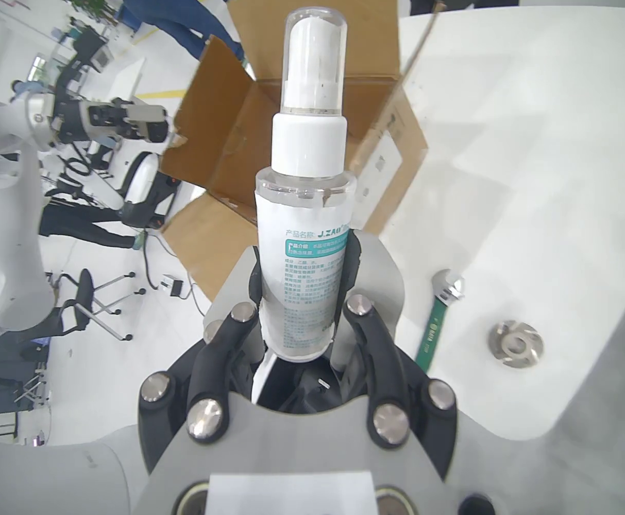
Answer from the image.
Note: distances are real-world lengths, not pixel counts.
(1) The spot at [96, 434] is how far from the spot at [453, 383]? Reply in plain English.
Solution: 3.36 m or so.
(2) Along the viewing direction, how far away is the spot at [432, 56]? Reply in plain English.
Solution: Maybe 0.42 m.
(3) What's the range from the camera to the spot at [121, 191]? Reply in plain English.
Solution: It's 2.00 m away.
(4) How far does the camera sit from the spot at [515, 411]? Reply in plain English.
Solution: Around 0.29 m.
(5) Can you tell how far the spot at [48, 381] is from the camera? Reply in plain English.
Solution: Roughly 3.27 m.
